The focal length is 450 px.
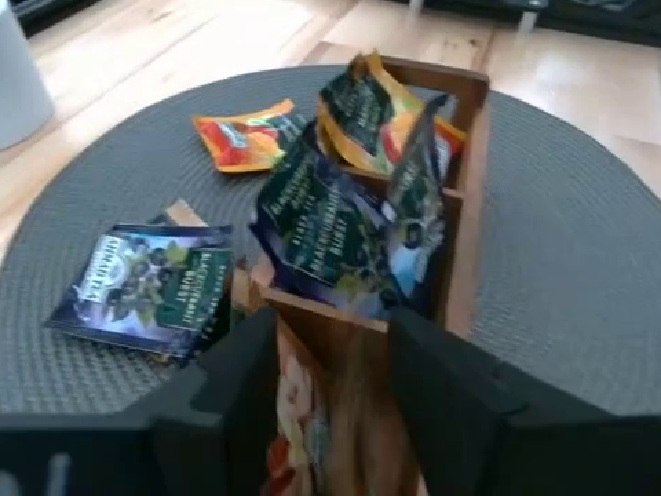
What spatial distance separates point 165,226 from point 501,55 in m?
0.333

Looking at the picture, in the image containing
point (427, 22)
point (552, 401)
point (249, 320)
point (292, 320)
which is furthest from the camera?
point (427, 22)

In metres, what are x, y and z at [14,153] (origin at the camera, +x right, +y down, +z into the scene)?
(-0.210, -0.063, 0.278)

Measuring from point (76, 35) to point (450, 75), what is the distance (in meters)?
0.356

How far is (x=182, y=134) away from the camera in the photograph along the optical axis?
0.974 ft

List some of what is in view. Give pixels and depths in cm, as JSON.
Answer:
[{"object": "pale sachet", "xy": [311, 412], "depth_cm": 14.5}]

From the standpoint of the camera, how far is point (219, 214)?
250mm

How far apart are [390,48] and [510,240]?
233 mm

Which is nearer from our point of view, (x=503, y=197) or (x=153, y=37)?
(x=503, y=197)

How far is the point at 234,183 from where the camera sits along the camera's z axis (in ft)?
0.875

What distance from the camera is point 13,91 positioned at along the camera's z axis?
27.2cm

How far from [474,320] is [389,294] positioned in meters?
0.072

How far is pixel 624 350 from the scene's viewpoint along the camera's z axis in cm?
20.8

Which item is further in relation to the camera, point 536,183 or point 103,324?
point 536,183

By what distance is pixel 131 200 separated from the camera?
0.253 metres

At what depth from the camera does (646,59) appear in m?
0.407

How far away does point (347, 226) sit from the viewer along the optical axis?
0.183m

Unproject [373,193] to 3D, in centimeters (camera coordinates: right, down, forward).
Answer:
(1.9, -2.5, 20.4)
